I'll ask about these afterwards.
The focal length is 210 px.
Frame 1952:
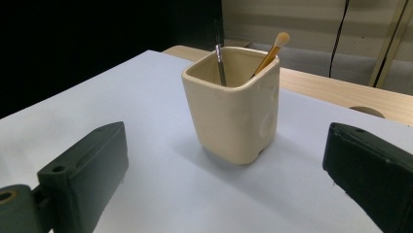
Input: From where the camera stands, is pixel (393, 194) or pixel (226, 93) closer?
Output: pixel (393, 194)
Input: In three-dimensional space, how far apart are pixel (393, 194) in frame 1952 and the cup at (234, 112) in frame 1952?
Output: 13.9 cm
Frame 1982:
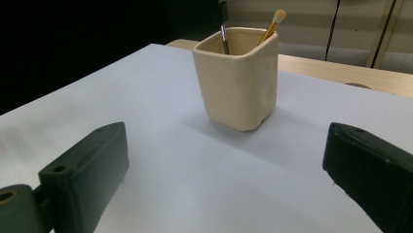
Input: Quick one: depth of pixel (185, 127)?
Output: 31.2 cm
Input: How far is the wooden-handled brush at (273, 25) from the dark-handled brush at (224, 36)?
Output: 6.4 cm
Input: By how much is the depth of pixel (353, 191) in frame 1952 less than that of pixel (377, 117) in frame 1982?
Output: 18.6 cm
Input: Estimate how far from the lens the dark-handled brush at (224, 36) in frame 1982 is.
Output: 27.6 cm
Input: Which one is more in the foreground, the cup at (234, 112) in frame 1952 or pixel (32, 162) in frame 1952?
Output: the cup at (234, 112) in frame 1952
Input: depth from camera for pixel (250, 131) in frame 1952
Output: 21.3 cm
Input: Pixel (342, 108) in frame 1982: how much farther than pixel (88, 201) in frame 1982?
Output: 21.9 cm
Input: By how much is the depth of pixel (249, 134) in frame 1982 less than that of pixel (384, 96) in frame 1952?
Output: 5.4 cm
